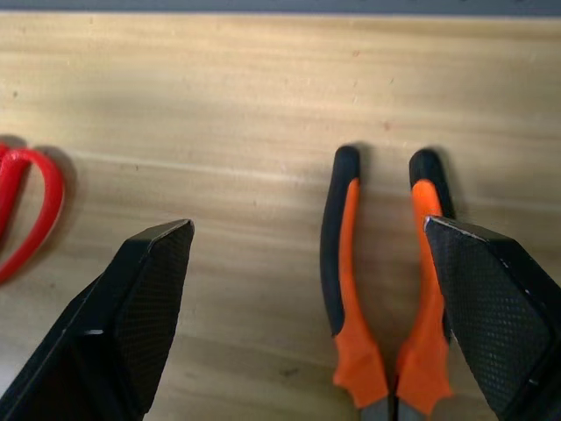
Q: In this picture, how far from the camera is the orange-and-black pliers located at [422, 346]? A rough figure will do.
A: 13 centimeters
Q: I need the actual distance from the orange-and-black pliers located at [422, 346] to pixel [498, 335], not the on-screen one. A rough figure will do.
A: 6 centimeters
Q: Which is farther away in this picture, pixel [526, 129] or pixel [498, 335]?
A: Pixel [526, 129]
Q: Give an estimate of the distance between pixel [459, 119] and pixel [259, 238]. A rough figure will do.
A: 11 centimeters
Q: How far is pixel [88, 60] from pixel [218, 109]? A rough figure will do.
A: 10 centimeters
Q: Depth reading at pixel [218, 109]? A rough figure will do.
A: 19 centimeters
